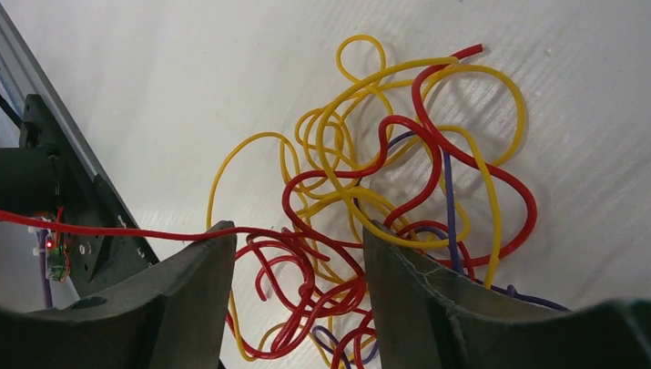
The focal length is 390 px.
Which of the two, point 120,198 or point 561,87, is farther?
point 120,198

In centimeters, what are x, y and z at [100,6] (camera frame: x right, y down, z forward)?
(-17.3, -13.6, 28.9)

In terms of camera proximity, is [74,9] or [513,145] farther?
[74,9]

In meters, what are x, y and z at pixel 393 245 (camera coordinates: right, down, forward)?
(0.019, 0.017, 0.114)

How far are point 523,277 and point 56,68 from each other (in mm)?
403

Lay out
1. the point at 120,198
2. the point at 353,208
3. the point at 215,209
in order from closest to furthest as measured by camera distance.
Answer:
1. the point at 353,208
2. the point at 215,209
3. the point at 120,198

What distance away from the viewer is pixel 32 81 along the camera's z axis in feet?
1.25

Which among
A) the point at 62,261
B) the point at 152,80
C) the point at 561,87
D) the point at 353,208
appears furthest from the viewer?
the point at 62,261

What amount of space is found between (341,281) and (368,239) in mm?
38

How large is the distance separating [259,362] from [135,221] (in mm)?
148

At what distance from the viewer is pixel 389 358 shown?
0.369 ft

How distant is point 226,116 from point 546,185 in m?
0.16

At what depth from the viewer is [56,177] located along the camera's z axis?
0.32m

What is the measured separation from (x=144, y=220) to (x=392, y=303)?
0.733 ft

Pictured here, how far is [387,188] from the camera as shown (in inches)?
6.30

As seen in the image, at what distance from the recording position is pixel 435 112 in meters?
0.15

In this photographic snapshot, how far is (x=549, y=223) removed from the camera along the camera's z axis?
0.421 ft

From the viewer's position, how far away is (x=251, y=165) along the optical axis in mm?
205

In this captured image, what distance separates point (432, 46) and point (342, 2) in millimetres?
46

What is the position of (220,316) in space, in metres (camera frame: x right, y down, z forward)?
(-0.034, 0.043, 0.125)

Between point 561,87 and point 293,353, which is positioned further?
point 293,353

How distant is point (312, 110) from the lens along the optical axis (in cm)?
17.6

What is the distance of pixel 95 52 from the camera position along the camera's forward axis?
299 mm
